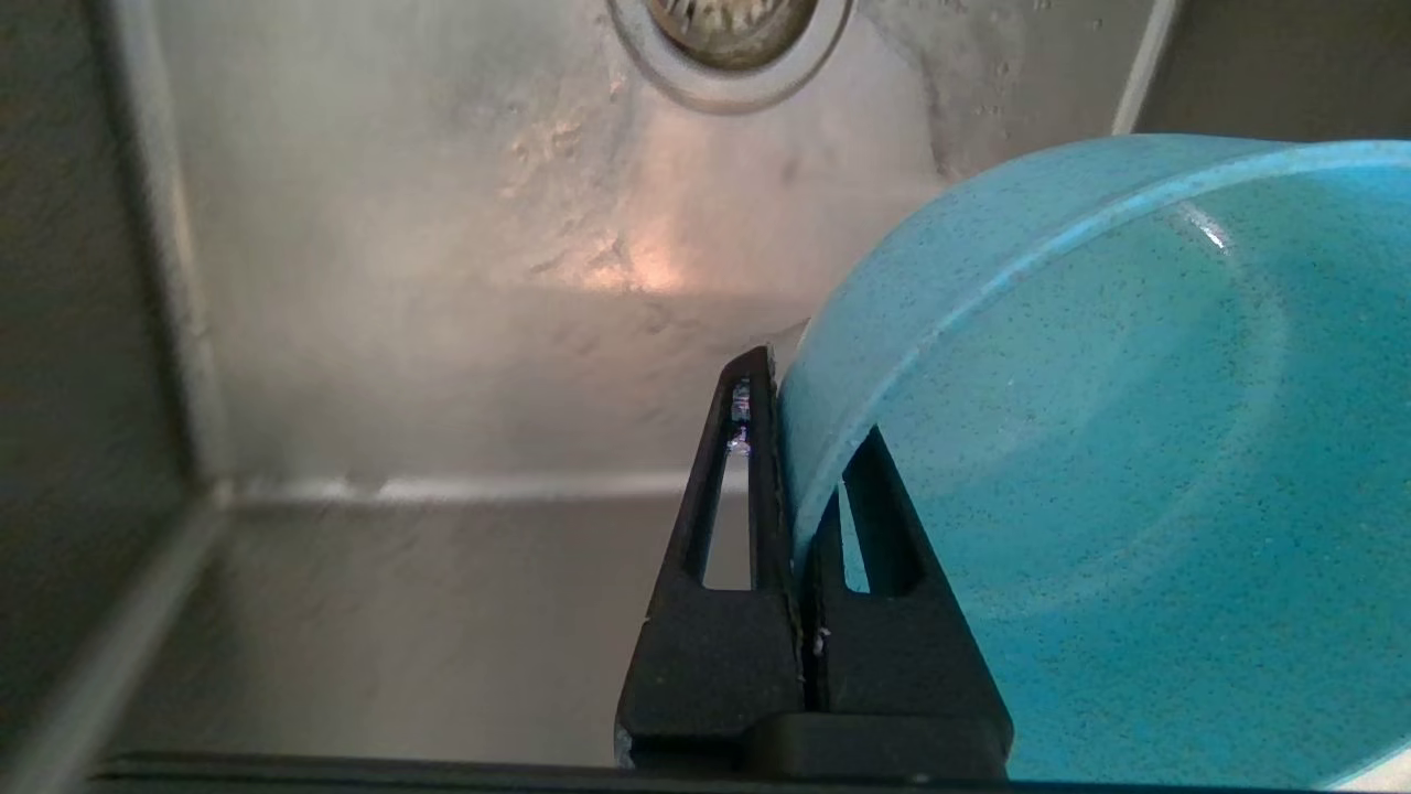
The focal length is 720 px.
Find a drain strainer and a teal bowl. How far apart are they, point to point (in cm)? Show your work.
Drain strainer: at (728, 53), depth ~ 34.7 cm
Teal bowl: at (1115, 338), depth ~ 16.5 cm
Offset across the image ~ 17.7 cm
Depth offset = 34.7 - 16.5 = 18.2 cm
Distance = sqrt(offset across the image**2 + depth offset**2) = sqrt(17.7**2 + 18.2**2) = 25.4 cm
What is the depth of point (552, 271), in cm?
36.4
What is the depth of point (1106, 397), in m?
0.172
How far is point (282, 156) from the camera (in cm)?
31.6
